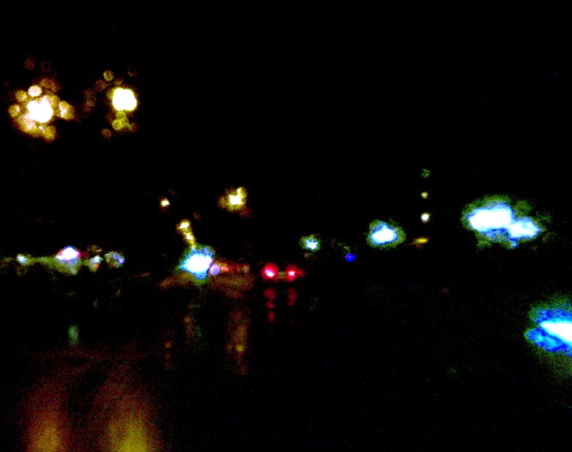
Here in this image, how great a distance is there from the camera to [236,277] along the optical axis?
224ft

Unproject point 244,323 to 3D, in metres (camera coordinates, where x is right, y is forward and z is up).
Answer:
(-1.25, 12.93, -2.72)

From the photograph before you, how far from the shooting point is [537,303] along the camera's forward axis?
5.21 meters

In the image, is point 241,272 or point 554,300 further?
point 241,272

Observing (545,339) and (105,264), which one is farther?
(105,264)

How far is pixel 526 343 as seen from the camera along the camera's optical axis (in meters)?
4.96

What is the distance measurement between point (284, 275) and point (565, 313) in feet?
79.7

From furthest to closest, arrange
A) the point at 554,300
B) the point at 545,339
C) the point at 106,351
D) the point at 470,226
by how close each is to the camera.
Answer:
the point at 470,226, the point at 106,351, the point at 554,300, the point at 545,339

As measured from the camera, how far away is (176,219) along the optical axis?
158 feet

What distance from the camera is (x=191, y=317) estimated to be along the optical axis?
46.4 ft

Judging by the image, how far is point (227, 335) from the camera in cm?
1074

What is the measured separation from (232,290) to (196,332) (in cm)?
1795

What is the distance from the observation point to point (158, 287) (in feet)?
102

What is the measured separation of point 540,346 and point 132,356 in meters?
5.93

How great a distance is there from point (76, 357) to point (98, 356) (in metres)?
0.41

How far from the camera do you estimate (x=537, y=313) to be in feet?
17.0

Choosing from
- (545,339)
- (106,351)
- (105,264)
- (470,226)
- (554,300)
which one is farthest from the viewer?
(470,226)

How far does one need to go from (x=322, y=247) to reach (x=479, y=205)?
21.4 m

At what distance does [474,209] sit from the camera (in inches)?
2505

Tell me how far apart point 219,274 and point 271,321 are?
142 ft

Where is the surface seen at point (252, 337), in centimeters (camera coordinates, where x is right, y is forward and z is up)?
(-82, 1028, -247)

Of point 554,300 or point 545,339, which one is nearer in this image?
point 545,339

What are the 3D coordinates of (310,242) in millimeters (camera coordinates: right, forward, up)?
(2937, 75568, -2560)
